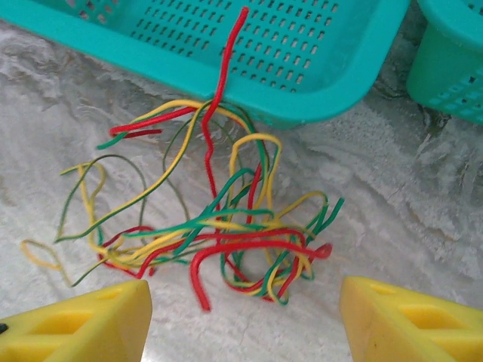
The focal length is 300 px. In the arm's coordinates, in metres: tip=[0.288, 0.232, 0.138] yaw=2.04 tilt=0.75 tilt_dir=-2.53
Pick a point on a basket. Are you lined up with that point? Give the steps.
Basket: at (324, 90)
Where the gripper would land if lowered straight down: (266, 281)
Gap right in the image ≈ 0.034 m
Gap up in the image ≈ 0.079 m
Image right, in the arm's axes = (cos(yaw), sin(yaw)) = (cos(2.04), sin(2.04)) = (-0.452, 0.892)
Image up, in the arm's axes = (-sin(yaw), cos(yaw)) = (-0.892, -0.452)
Move = gap right × image right + gap up × image up = 0.034 × (-0.452, 0.892) + 0.079 × (-0.892, -0.452) = (-0.086, -0.005) m
Goal = tip + move = (0.288, 0.232) + (-0.086, -0.005) = (0.202, 0.227) m
Length of the move = √((-0.086)² + (-0.005)²) = 0.086 m
Lined up (within 0.02 m)? 0.086 ≥ 0.02, so no
